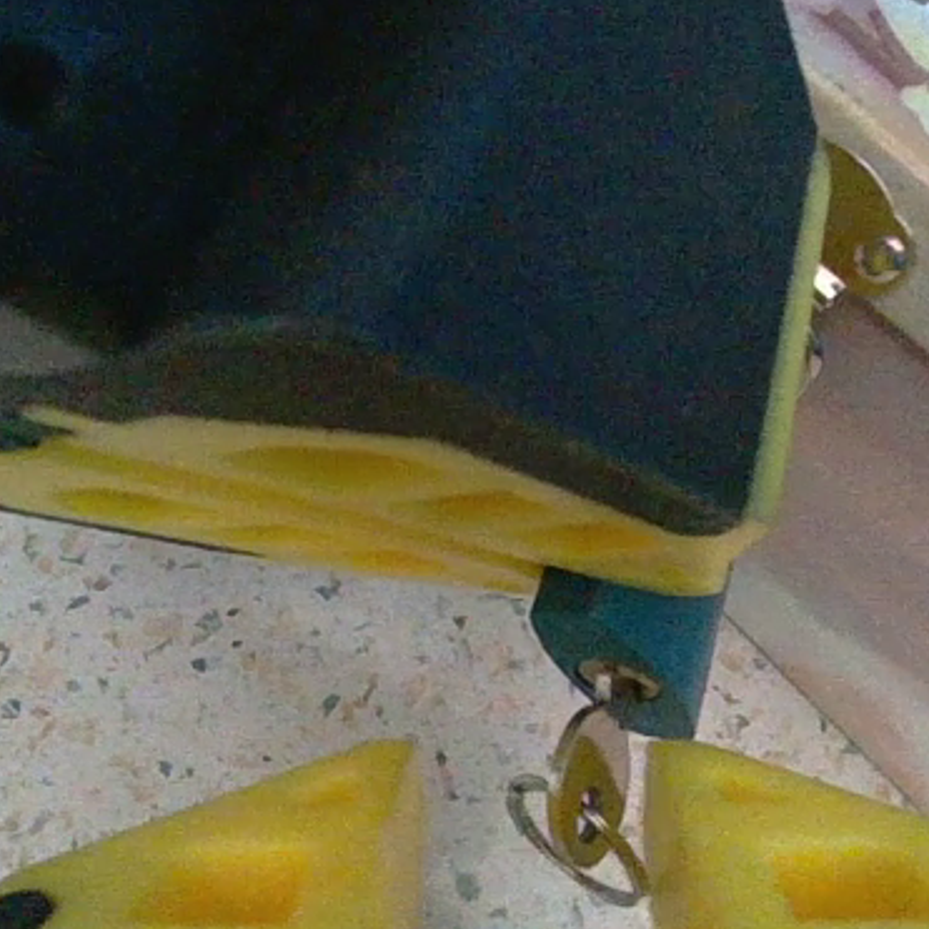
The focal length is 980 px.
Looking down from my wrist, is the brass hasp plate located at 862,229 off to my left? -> No.
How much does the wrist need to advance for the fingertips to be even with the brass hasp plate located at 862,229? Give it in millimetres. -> 30mm.
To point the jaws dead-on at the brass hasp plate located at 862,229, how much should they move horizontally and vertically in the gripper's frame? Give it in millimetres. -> 34mm to the right, then 46mm up.
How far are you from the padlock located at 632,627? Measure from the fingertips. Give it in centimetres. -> 2.4cm.
